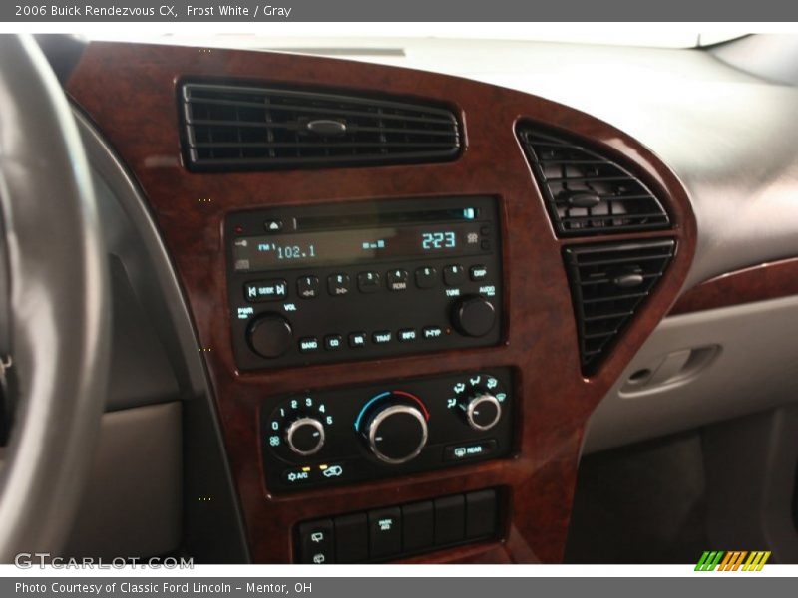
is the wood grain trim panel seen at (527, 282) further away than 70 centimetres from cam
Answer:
Yep
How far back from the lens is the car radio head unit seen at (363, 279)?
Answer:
96.8 centimetres
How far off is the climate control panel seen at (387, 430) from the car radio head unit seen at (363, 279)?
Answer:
11.1 centimetres
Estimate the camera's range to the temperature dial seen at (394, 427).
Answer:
98.8 centimetres
